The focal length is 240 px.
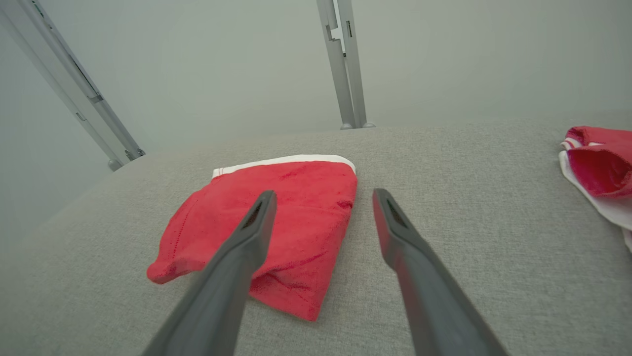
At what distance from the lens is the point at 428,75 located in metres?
0.586

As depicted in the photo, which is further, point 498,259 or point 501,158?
point 501,158

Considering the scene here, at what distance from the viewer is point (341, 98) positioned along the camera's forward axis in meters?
0.701

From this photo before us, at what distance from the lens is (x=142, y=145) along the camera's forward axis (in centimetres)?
113.6

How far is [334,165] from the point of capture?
0.870ft

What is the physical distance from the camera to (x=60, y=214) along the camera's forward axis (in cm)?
45.7

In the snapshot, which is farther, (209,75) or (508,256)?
(209,75)

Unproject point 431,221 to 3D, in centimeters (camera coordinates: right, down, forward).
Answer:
(10.3, 3.9, 21.6)

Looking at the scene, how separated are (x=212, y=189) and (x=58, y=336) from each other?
216 millimetres

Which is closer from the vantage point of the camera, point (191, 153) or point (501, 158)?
point (501, 158)

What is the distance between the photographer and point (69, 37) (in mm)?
857

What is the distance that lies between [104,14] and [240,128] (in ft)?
1.853

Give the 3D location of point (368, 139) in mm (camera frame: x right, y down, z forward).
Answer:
(80, -58, 374)

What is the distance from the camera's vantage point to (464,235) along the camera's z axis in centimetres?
19.8

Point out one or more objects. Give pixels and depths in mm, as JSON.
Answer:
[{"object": "garment", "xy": [306, 217], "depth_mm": 199}]

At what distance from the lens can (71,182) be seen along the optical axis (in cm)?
93.6

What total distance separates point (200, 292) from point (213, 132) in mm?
975

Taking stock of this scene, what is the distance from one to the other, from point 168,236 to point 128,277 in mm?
101
